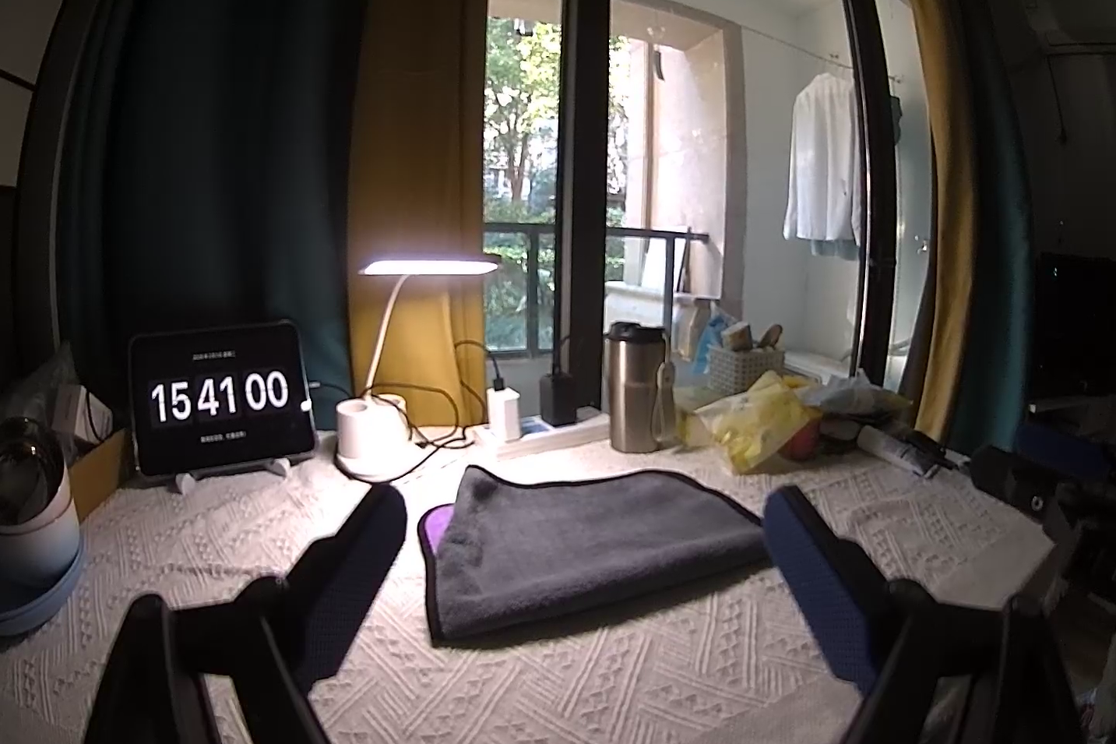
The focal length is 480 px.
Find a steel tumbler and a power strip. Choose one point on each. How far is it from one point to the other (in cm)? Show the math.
Steel tumbler: pixel (637, 388), depth ≈ 59.6 cm
Power strip: pixel (538, 427), depth ≈ 64.2 cm
Gap in the image plane ≈ 13.9 cm
Depth gap = 64.2 - 59.6 = 4.6 cm
Total distance = √(gap in the image plane² + depth gap²) = √(13.9² + 4.6²) = 14.6 cm
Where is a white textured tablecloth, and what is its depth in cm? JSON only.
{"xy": [546, 699], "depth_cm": 23.5}
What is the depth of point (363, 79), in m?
0.47
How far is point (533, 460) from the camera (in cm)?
59.1
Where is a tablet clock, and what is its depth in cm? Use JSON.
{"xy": [219, 396], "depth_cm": 46.3}
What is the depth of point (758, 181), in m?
2.35
